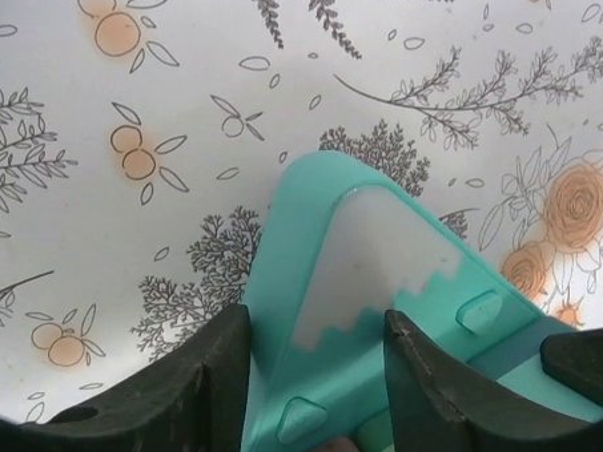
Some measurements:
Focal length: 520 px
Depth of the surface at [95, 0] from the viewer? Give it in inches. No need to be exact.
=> The depth is 6 in.
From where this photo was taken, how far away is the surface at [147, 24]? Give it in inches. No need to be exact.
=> Looks like 6 in.
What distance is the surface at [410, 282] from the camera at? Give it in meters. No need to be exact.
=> 0.15 m or so.
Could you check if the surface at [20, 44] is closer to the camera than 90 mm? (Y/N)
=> N
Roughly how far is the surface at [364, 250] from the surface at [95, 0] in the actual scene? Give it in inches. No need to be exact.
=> Straight line: 4 in.
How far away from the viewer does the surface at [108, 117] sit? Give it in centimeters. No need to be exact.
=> Looks like 15 cm.
